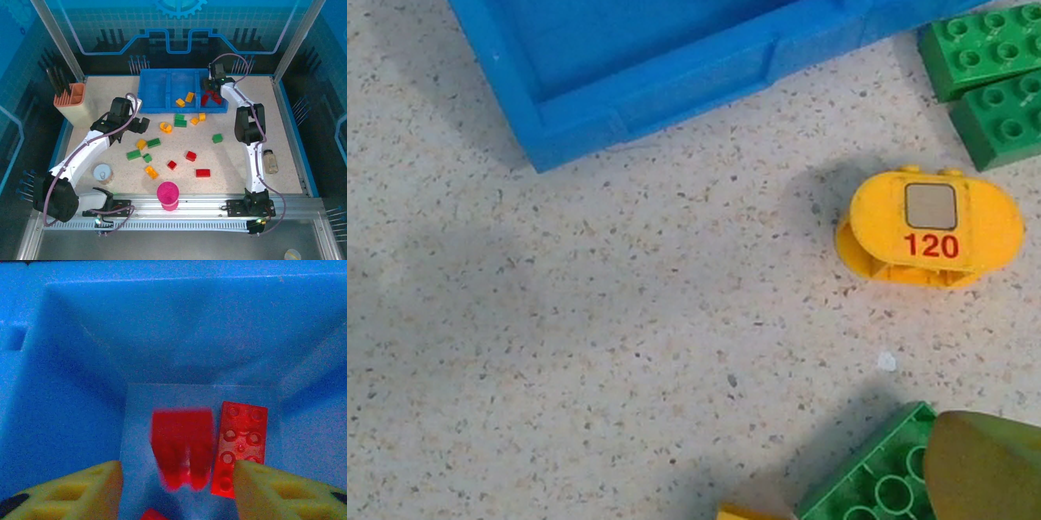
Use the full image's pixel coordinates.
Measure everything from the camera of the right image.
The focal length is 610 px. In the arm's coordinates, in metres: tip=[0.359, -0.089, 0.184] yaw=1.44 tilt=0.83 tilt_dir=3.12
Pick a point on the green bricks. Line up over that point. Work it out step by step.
Green bricks: at (1011, 86)
Going straight down, the gripper lands at: (672, 445)
Error right in the image ≈ 0.152 m
Error up in the image ≈ 0.144 m
Image right, in the arm's axes = (cos(yaw), sin(yaw)) = (cos(1.44), sin(1.44)) = (0.130, 0.991)
Image up, in the arm's axes = (-sin(yaw), cos(yaw)) = (-0.991, 0.130)
Move = error right × image right + error up × image up = 0.152 × (0.130, 0.991) + 0.144 × (-0.991, 0.130) = (-0.123, 0.169) m
Target = tip + move = (0.359, -0.089) + (-0.123, 0.169) = (0.236, 0.080) m
Distance to move = √((-0.123)² + 0.169²) = 0.209 m
Lined up before moving (within 0.02 m)? 0.209 ≥ 0.02, so no
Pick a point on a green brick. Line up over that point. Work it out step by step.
Green brick: at (870, 495)
Going straight down, the gripper lands at: (672, 445)
Error right in the image ≈ 0.072 m
Error up in the image ≈ -0.018 m
Image right, in the arm's axes = (cos(yaw), sin(yaw)) = (cos(1.44), sin(1.44)) = (0.130, 0.991)
Image up, in the arm's axes = (-sin(yaw), cos(yaw)) = (-0.991, 0.130)
Move = error right × image right + error up × image up = 0.072 × (0.130, 0.991) + (-0.018) × (-0.991, 0.130) = (0.027, 0.069) m
Target = tip + move = (0.359, -0.089) + (0.027, 0.069) = (0.386, -0.020) m
Distance to move = √(0.027² + 0.069²) = 0.074 m
Lined up before moving (within 0.02 m)? 0.074 ≥ 0.02, so no
